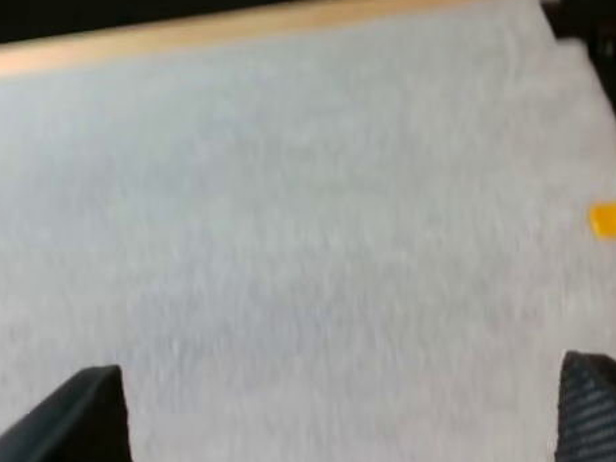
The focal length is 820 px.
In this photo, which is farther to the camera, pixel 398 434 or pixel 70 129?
pixel 70 129

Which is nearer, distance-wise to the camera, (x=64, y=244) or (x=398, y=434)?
(x=398, y=434)

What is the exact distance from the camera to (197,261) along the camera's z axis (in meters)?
0.53

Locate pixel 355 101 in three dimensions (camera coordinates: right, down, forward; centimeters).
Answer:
(3.6, -9.9, 62.8)

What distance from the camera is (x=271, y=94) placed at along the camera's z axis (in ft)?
2.15

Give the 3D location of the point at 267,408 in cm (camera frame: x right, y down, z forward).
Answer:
(-2.2, 9.5, 43.7)

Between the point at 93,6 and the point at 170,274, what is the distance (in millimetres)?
886

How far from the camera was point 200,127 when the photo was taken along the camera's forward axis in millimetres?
639

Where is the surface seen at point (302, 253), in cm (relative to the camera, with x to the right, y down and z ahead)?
(-0.3, 1.5, 51.8)

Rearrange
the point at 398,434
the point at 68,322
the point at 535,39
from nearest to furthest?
the point at 398,434
the point at 68,322
the point at 535,39

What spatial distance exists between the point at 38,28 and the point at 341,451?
3.617 feet

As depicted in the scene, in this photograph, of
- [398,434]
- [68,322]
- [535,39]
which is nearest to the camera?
[398,434]

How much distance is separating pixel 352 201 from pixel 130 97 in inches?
9.64

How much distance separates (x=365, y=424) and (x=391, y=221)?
0.15 meters

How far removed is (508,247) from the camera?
0.49 metres

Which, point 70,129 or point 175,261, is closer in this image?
point 175,261

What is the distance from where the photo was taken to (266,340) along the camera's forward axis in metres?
0.47

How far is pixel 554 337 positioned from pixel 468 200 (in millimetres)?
120

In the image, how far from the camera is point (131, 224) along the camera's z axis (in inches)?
22.37

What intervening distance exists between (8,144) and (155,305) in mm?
244

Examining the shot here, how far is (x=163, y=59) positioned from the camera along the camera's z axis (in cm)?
72.1

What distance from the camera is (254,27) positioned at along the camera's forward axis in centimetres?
73.7

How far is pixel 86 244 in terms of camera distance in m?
0.56
